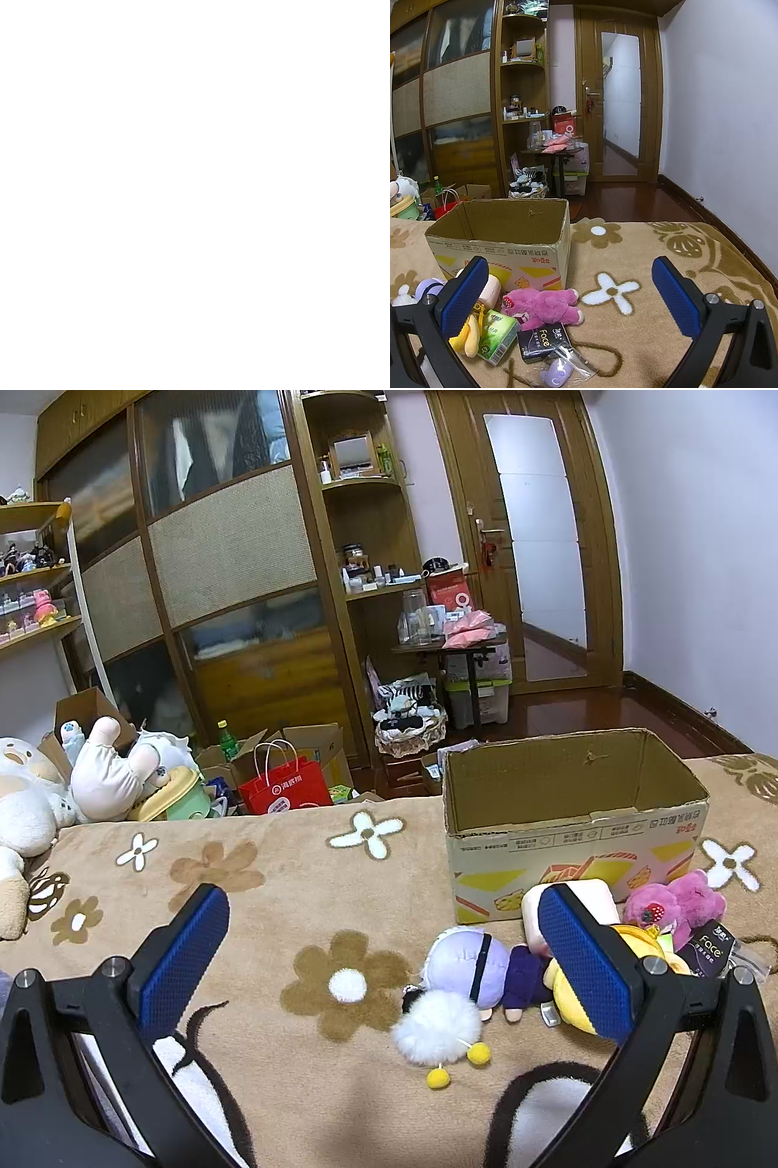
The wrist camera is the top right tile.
(1) How far does the cardboard box at 509,244 lie from the point of view of this shot in inches?
Solution: About 9.4 inches.
(2) Hey, which is nearer the camera, the pink bear at 543,306 or the green tissue pack at 498,337?
Solution: The green tissue pack, I think.
(3) Range to the spot at 517,158 in inches?
Solution: Looks like 60.3 inches.
(4) Next, the distance between the pink bear at 543,306 and the green tissue pack at 498,337. (in inches)
Solution: Around 3.1 inches.
